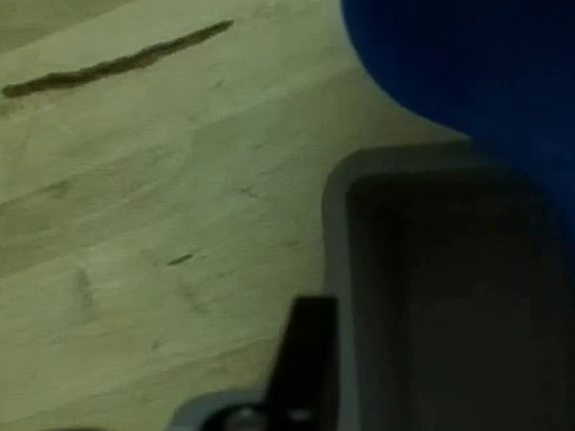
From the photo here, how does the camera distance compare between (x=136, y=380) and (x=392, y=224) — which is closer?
(x=392, y=224)

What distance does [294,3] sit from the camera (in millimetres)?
302

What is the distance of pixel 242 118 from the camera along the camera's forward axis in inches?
12.10

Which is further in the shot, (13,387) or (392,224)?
(13,387)

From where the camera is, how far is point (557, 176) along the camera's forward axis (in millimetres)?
219

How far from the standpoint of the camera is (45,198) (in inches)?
12.97

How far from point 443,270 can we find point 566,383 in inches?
1.91

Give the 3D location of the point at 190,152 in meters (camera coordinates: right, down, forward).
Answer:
(-0.030, -0.020, 0.313)

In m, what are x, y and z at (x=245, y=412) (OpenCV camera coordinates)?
(-0.005, 0.024, 0.117)

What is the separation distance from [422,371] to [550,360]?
0.038m

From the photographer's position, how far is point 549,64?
0.214 metres

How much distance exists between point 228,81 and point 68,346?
10.2 centimetres

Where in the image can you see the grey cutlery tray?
(465, 317)

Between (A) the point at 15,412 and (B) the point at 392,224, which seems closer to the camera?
(B) the point at 392,224

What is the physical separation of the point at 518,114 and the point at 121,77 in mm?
149

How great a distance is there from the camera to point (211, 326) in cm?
31.0

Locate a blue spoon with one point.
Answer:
(569, 98)

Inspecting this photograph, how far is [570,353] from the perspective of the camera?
270 millimetres

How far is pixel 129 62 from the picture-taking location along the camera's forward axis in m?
0.320
